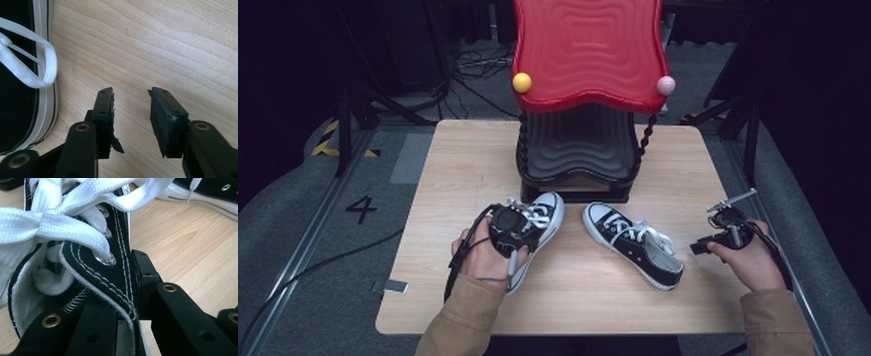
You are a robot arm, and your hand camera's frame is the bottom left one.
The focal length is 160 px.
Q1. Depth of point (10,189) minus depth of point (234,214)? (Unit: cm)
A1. -6.6 cm

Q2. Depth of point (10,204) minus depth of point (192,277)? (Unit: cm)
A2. -3.8 cm

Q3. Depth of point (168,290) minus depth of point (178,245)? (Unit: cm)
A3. -15.8 cm

